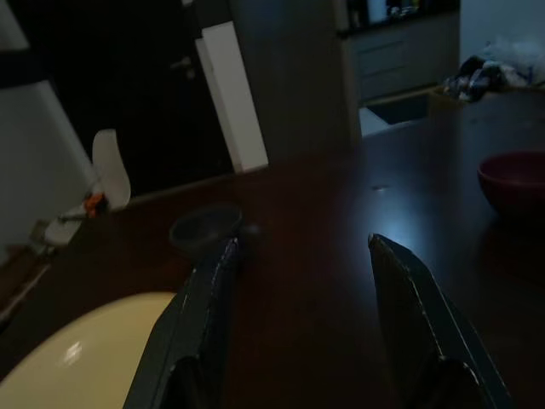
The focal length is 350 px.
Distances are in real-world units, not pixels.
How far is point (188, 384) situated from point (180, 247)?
357 mm

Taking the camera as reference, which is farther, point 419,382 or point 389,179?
point 389,179

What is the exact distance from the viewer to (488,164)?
387 millimetres

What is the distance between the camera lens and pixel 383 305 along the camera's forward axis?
98 mm

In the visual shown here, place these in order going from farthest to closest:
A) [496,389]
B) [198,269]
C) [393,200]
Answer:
1. [393,200]
2. [198,269]
3. [496,389]

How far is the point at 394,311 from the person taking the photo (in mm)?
90

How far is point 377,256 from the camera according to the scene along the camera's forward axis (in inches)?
4.12

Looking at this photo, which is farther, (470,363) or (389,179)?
(389,179)

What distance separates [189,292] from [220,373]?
0.79 inches

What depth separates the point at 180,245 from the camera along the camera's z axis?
0.412 m

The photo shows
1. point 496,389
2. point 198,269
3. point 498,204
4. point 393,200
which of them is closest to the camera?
point 496,389

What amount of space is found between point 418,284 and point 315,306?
267 millimetres

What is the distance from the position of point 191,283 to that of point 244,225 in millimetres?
428

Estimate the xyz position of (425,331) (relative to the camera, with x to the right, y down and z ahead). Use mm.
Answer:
(31, 26, 71)

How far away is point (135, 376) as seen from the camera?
0.211ft

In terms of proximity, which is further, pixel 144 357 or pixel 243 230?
pixel 243 230

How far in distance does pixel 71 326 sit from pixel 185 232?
163 millimetres

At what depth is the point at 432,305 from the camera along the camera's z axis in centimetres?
7.5

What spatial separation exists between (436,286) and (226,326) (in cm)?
5.2

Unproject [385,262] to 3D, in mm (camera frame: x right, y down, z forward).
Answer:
(31, 16, 98)

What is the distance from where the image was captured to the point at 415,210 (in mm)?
443

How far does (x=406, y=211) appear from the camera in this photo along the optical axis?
17.54 inches

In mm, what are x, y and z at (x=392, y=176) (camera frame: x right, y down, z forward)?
(183, -44, 550)
